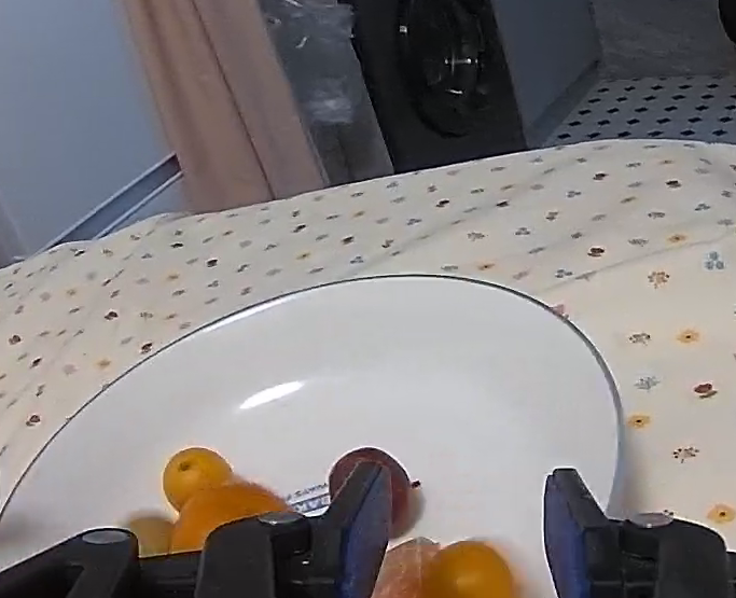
From this vantage point, how far off is the point at (498, 195), in millimetres? Return JSON.
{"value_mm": 427}
How far away from the viewer does the point at (696, 305) sit, in millimetres? Return JSON.
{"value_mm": 279}
What's the camera's distance to the point at (350, 210), in millimetres? Return JSON.
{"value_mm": 474}
How far is the point at (360, 256) to the point at (69, 366), in millimetres? Return JSON.
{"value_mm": 164}
The point at (383, 123) — depth, in millimetres? Return JSON.
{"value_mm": 1699}
What distance is the point at (662, 135) from the camera at, in millimetres? Return JSON.
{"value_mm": 2138}
Report the depth value at the point at (69, 366). (in millimetres) Return JSON.
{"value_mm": 399}
